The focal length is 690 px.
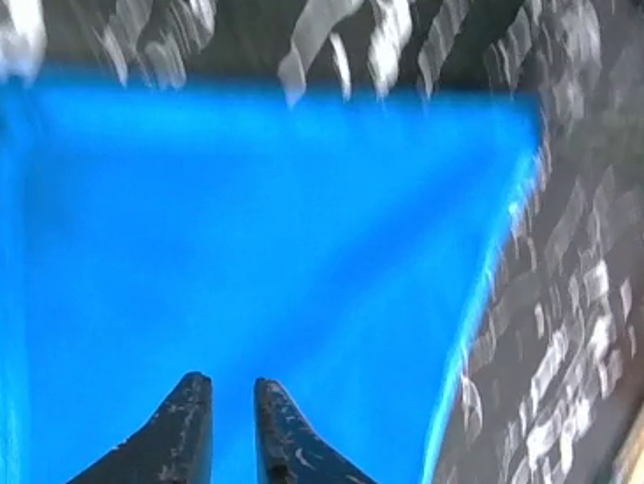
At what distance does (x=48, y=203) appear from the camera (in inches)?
7.31

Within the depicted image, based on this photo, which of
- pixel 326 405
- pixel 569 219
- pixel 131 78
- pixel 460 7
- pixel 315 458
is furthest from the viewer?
pixel 569 219

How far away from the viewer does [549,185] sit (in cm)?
34.6

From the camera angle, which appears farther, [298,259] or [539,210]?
[539,210]

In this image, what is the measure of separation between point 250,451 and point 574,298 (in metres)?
0.222

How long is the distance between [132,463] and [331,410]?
0.703 feet

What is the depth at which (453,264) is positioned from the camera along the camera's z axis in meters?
0.308

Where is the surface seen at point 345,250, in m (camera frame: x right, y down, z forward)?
(0.008, 0.004, 0.264)

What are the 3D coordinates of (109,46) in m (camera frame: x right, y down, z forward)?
(-0.058, -0.053, 0.186)

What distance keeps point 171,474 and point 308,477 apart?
0.058ft

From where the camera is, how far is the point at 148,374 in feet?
0.737

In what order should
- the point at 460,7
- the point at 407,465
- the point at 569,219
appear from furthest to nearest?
1. the point at 569,219
2. the point at 407,465
3. the point at 460,7

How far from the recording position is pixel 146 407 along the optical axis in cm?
22.8

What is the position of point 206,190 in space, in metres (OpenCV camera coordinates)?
(-0.037, -0.016, 0.217)

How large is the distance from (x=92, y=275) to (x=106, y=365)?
1.26 inches

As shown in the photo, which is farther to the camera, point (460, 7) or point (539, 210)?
point (539, 210)

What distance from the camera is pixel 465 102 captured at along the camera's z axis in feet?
0.941

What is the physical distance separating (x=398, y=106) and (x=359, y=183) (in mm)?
32

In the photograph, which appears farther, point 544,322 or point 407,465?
point 544,322

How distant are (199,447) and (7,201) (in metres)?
0.109

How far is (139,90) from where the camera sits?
0.636 ft

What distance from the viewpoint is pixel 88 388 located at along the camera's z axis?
21.1 centimetres

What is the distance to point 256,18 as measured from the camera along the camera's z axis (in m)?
0.213
